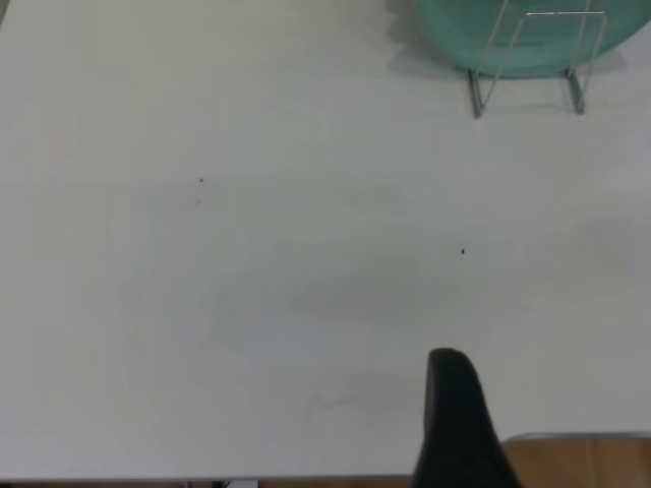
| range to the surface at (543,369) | 419 mm. |
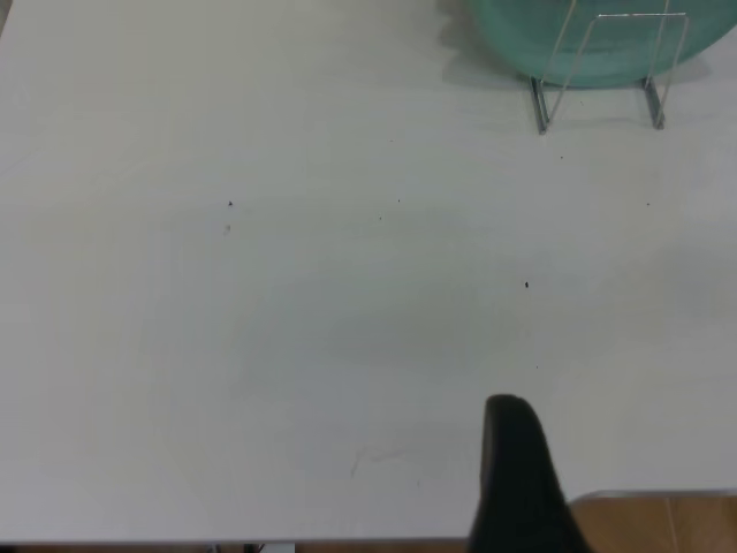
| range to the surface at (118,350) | 450 mm. |
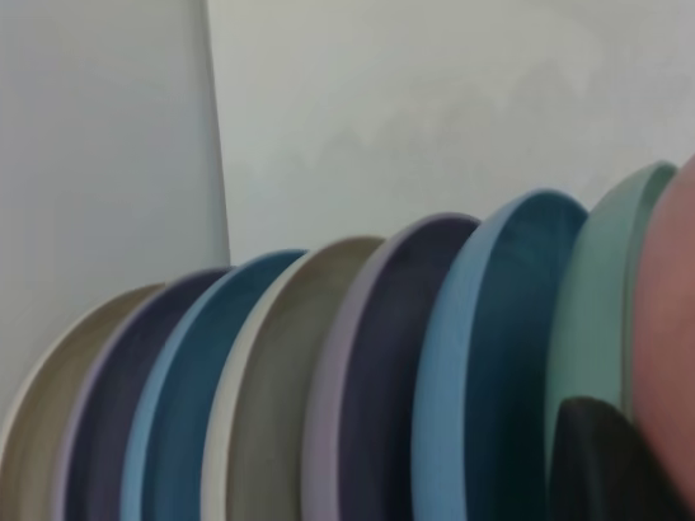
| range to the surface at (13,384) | 369 mm. |
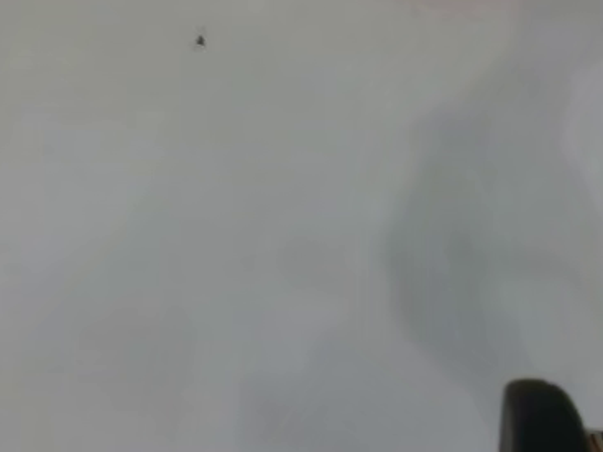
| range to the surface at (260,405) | 418 mm. |
